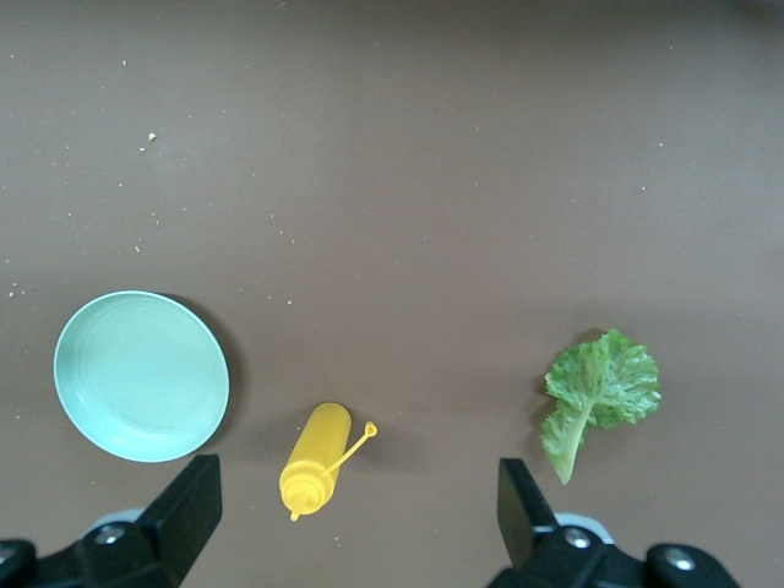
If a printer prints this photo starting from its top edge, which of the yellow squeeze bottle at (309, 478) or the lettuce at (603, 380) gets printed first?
the lettuce

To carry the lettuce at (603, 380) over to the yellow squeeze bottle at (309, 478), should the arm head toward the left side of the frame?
yes

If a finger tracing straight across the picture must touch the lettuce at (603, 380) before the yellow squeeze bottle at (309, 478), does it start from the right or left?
right

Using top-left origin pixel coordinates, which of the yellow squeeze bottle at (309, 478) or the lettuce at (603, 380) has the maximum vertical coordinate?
the yellow squeeze bottle

